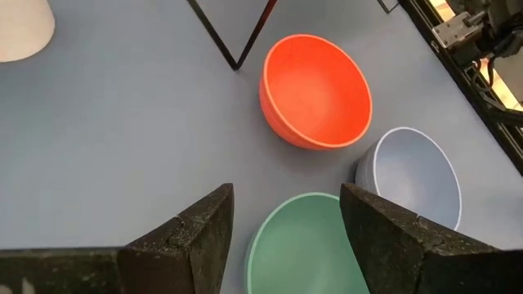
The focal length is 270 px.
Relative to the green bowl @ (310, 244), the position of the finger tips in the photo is higher.
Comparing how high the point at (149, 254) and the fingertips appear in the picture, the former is lower.
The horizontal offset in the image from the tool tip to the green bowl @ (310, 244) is 44 millimeters right.
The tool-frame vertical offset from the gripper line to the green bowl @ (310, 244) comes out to 154 millimeters down.
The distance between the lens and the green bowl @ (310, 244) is 308 millimeters.
